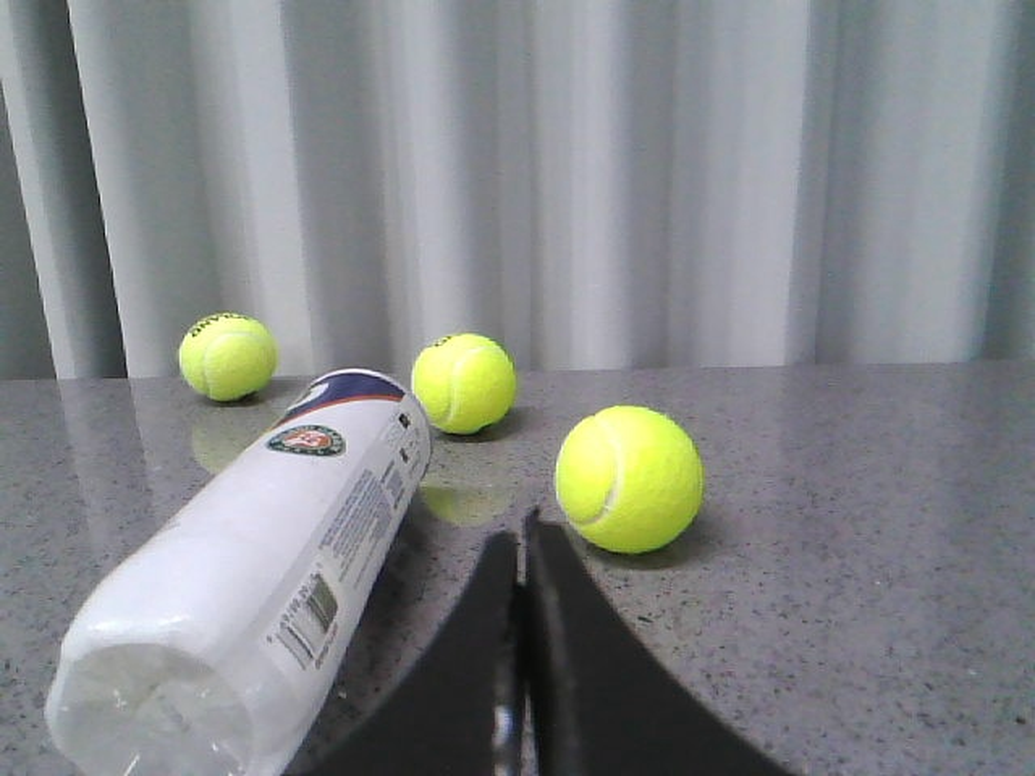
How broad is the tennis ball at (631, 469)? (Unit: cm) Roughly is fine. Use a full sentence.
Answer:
The tennis ball at (631, 469) is approximately 6 cm in width.
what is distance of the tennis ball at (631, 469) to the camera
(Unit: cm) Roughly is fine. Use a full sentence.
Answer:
In this image, the depth of the tennis ball at (631, 469) is roughly 33 cm.
